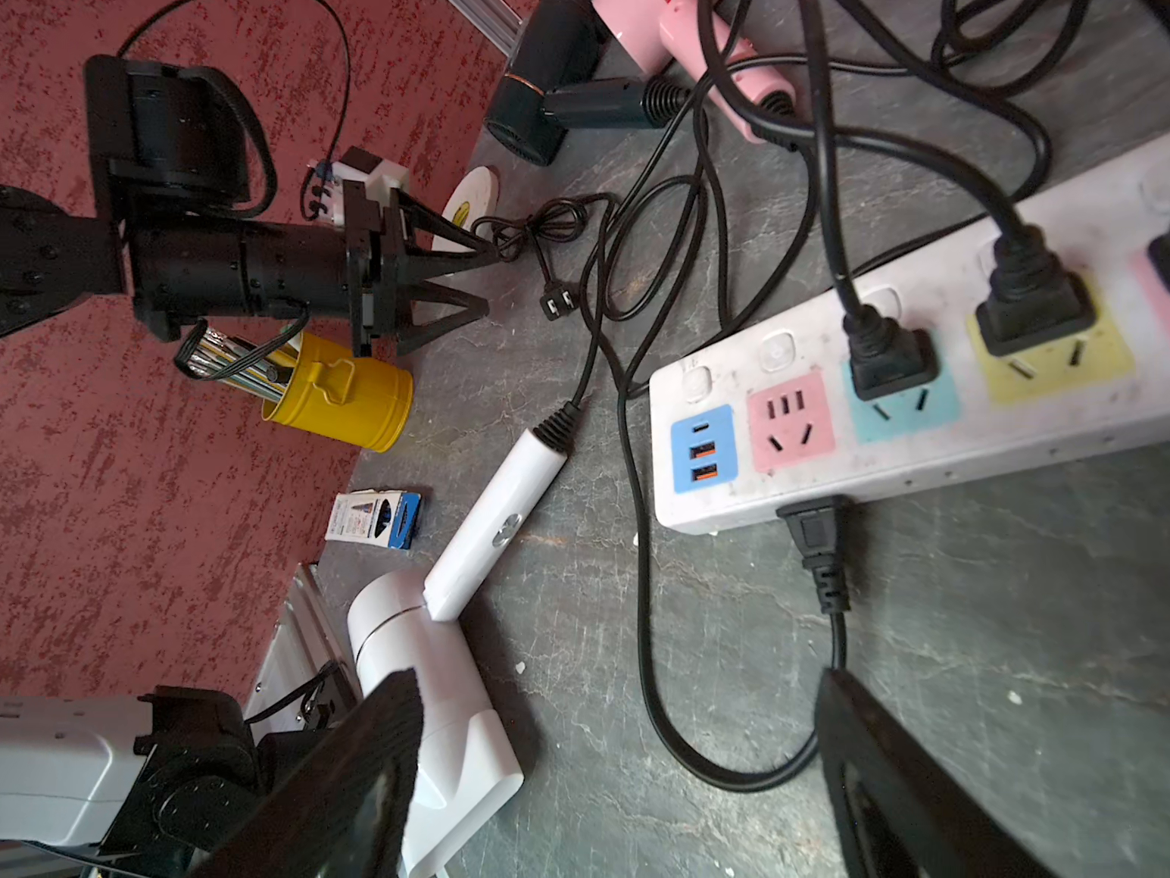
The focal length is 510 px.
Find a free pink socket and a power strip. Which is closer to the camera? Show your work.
Free pink socket: pixel (790, 428), depth ≈ 20.7 cm
Power strip: pixel (1129, 383), depth ≈ 14.1 cm
Depths: 14.1 < 20.7
Closer to the camera: power strip
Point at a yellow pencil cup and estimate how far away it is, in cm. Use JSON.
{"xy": [347, 396], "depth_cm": 50.8}
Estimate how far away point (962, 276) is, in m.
0.178
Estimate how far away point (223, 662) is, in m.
0.624
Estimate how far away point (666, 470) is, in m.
0.246
